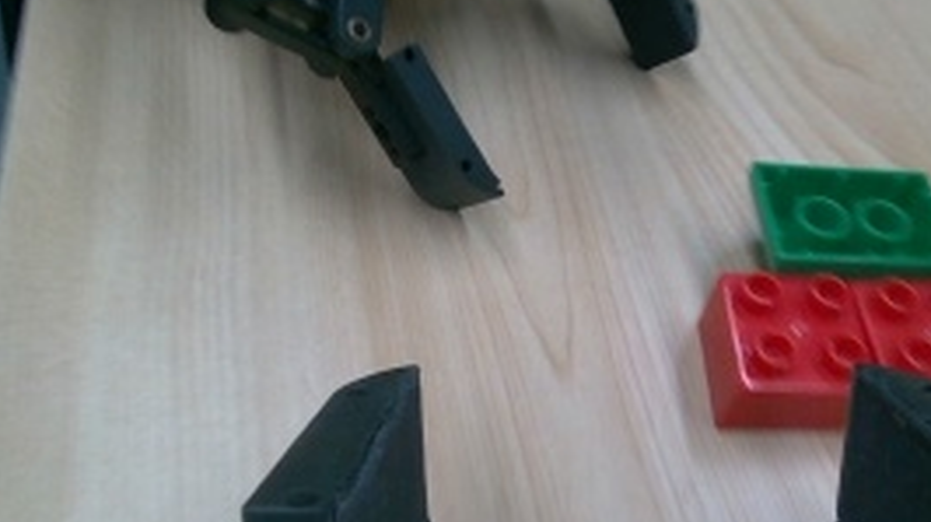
> How far apart, point to point, are the green brick at pixel (x=852, y=218) and the red studded plastic brick at pixel (x=785, y=341)?
The green brick at pixel (x=852, y=218) and the red studded plastic brick at pixel (x=785, y=341) are 5.2 centimetres apart.
> Does a 2 centimetres opening suffice to grasp the red studded plastic brick at pixel (x=785, y=341) across its width? Answer yes or no.
no
> quick check: the red studded plastic brick at pixel (x=785, y=341) or the green brick at pixel (x=852, y=218) closer to cam?
Looking at the red studded plastic brick at pixel (x=785, y=341) and the green brick at pixel (x=852, y=218), the camera sits closer to the red studded plastic brick.
